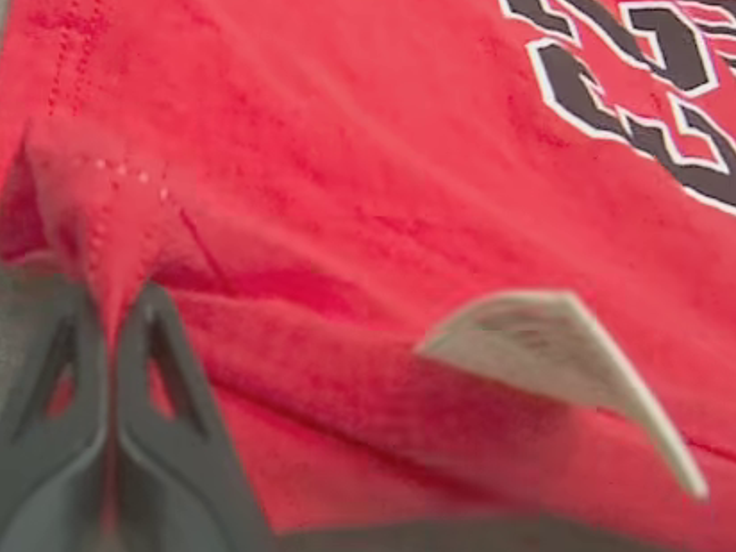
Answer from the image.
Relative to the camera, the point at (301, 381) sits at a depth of 14 cm.
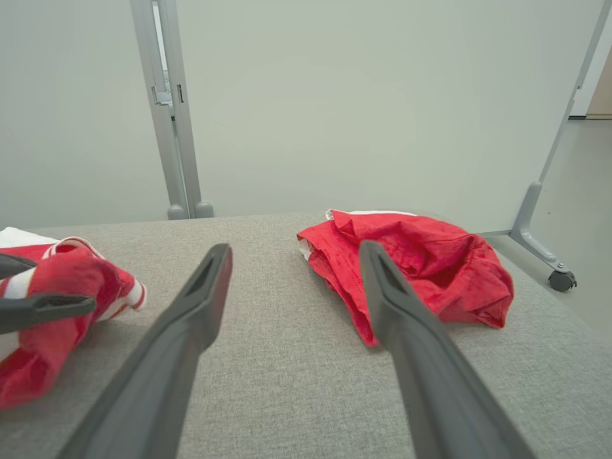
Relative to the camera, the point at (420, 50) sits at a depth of 69 cm.
